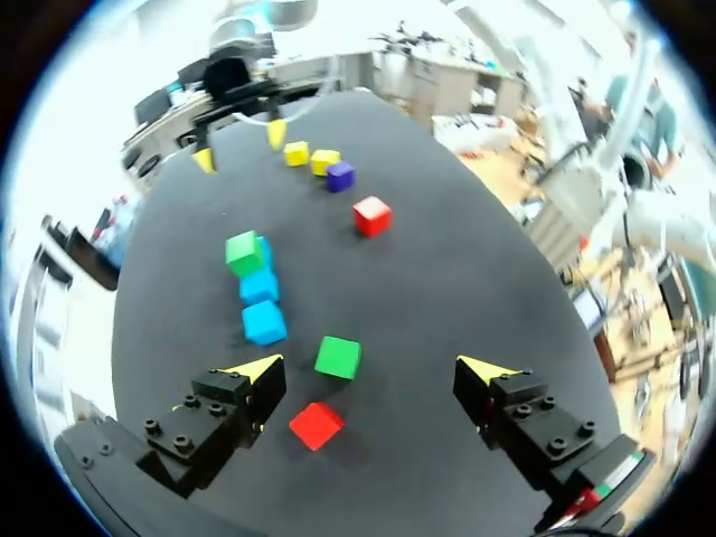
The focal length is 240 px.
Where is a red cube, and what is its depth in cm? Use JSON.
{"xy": [371, 213], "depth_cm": 25.5}
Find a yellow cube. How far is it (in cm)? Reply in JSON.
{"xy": [324, 157], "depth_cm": 31.7}
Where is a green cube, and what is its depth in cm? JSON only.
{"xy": [339, 355], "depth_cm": 18.0}
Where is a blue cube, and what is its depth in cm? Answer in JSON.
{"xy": [264, 324], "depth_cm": 19.3}
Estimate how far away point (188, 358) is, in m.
0.200
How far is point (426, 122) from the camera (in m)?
1.706
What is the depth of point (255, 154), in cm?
39.9
